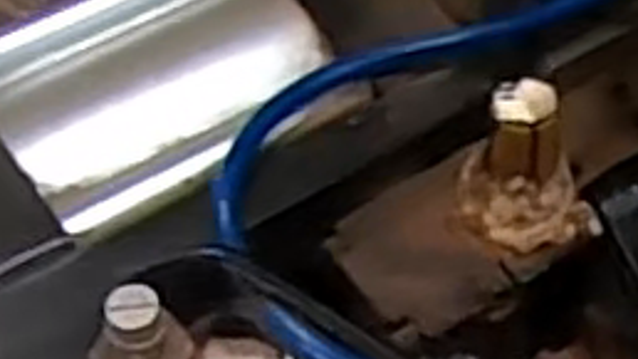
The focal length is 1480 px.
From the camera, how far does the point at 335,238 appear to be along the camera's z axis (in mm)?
346

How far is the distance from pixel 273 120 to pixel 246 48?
0.034 m

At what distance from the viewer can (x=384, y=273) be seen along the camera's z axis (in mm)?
341

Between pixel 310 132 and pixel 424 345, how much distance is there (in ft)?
0.188

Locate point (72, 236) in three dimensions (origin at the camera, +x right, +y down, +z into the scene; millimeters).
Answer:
(-54, 12, 330)

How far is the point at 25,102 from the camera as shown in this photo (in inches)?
13.81

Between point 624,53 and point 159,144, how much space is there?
0.160 metres

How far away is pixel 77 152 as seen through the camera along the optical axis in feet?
1.137

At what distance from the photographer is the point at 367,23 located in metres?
0.363

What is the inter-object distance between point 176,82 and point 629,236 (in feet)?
0.389

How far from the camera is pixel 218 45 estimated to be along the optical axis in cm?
36.7

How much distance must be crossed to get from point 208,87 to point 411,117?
0.050 m

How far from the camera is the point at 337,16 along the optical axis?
0.366m

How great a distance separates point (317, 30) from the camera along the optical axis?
1.210ft

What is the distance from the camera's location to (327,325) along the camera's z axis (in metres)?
0.317

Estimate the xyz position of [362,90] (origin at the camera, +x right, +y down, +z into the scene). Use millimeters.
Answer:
(10, -21, 352)

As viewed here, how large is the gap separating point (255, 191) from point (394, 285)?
0.126 feet

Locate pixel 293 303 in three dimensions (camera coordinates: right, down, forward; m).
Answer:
(-0.005, 0.026, 0.317)
